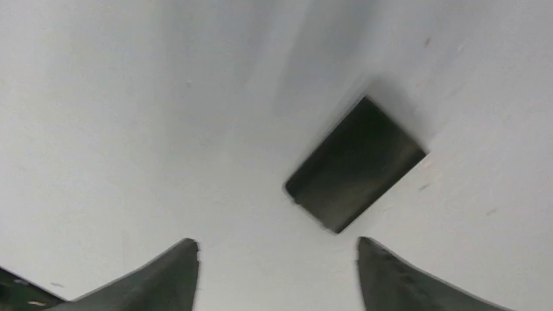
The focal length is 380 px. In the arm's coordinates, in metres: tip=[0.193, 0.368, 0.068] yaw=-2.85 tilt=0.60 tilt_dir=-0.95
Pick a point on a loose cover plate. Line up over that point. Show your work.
Loose cover plate: pixel (355, 163)
Where the gripper would land: (298, 205)
Offset right in the image: about 0.028 m
Offset up in the image: about 0.024 m
Image right, in the arm's axes = (cos(yaw), sin(yaw)) = (cos(-2.85), sin(-2.85)) = (-0.958, -0.287)
Image up, in the arm's axes = (-sin(yaw), cos(yaw)) = (0.287, -0.958)
Move = offset right * image right + offset up * image up = 0.028 * (-0.958, -0.287) + 0.024 * (0.287, -0.958) = (-0.020, -0.031) m
New position = tip + move = (0.193, 0.368) + (-0.020, -0.031) = (0.173, 0.337) m
Distance to move = sqrt((-0.020)^2 + (-0.031)^2) = 0.037 m
Already lined up (within 0.02 m)? 0.037 >= 0.02, so no
